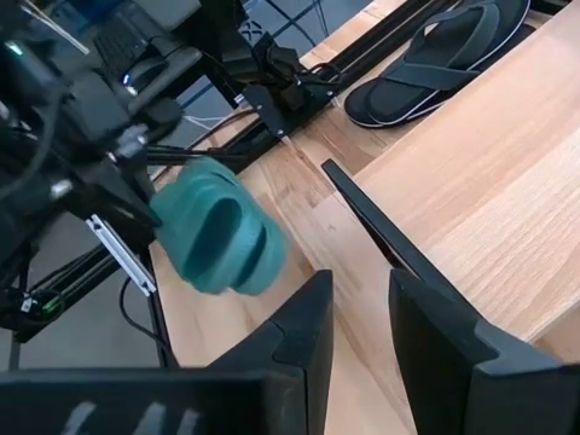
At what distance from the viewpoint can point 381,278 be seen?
0.458m

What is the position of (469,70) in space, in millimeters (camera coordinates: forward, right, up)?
(510, 244, 200)

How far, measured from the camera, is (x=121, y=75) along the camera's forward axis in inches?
39.53

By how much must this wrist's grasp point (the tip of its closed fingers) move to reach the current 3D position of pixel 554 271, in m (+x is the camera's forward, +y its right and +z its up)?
(0.123, 0.145, -0.015)

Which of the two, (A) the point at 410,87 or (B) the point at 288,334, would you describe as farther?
(A) the point at 410,87

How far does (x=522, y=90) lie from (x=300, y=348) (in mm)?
346

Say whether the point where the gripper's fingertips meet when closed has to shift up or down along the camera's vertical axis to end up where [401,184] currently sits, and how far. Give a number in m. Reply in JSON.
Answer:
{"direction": "up", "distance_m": 0.047}

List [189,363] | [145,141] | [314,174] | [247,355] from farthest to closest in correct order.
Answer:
[314,174] > [189,363] > [145,141] > [247,355]

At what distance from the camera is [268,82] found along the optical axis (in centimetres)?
65.1

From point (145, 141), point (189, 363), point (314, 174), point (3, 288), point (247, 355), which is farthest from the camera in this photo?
point (3, 288)

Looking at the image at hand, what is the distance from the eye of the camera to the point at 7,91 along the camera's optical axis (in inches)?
13.68

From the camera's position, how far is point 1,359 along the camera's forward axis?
2.422 m

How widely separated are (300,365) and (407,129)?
55.1cm

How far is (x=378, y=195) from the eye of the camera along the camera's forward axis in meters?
0.334

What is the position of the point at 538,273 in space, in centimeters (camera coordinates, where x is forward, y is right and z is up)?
(23.5, 15.8, -3.6)

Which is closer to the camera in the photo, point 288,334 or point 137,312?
point 288,334

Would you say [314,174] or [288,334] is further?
[314,174]

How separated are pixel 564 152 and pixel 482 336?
0.272 m

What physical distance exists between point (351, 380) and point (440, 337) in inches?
14.89

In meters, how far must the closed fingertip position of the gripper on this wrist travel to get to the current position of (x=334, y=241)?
0.419

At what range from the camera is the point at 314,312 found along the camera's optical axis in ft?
0.253

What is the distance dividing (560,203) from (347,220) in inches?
11.80

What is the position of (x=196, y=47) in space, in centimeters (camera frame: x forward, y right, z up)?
(97.8, -22.5, 41.3)

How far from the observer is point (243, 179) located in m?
0.696

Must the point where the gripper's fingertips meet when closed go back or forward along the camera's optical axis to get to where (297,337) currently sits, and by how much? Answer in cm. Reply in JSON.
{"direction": "back", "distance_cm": 4.1}

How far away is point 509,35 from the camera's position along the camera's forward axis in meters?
0.505

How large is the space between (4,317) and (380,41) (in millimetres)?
815
